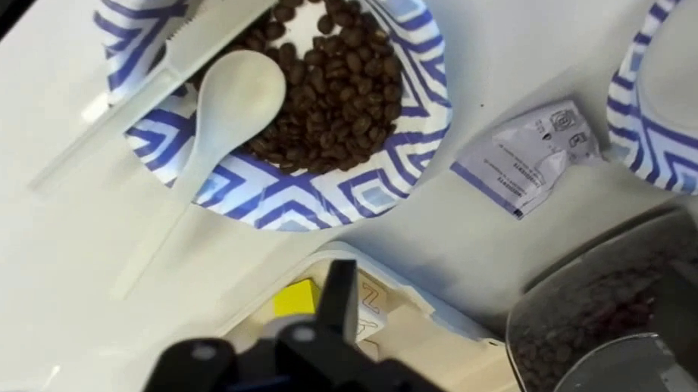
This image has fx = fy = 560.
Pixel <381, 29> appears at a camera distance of 25.7 centimeters.
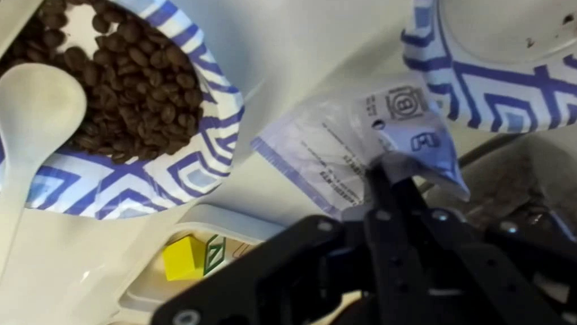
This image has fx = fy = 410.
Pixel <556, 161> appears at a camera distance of 23.2 centimeters.
